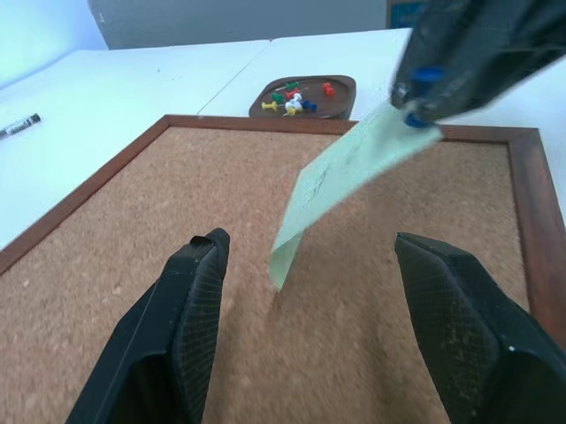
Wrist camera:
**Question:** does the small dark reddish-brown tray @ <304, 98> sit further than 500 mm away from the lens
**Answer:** no

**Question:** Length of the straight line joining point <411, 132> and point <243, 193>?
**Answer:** 141 mm

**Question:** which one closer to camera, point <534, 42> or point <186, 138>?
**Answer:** point <534, 42>

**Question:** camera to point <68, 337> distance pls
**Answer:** 153 mm

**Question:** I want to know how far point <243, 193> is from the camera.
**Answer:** 213 mm

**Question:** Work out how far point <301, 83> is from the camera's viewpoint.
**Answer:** 336 mm

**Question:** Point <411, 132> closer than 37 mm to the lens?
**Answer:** no

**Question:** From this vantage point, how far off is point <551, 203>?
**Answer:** 168 mm

